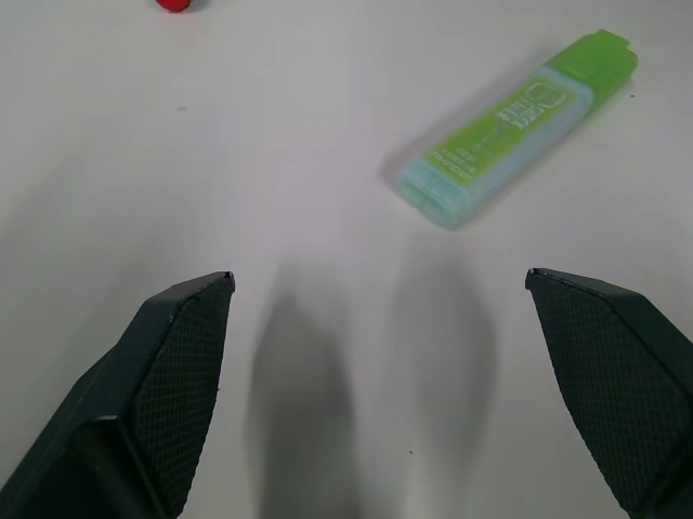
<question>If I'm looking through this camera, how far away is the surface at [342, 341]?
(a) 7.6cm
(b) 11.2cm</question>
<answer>(b) 11.2cm</answer>
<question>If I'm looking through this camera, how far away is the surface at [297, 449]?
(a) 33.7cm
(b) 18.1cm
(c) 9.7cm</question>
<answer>(c) 9.7cm</answer>
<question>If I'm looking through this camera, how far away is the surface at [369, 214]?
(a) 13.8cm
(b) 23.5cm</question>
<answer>(a) 13.8cm</answer>
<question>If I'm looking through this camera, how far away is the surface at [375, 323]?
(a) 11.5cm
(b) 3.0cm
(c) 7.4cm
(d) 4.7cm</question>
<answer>(a) 11.5cm</answer>
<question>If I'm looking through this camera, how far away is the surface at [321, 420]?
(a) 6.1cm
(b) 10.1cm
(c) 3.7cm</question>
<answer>(b) 10.1cm</answer>
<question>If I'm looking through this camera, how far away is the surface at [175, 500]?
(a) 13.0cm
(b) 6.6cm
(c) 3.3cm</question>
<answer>(b) 6.6cm</answer>
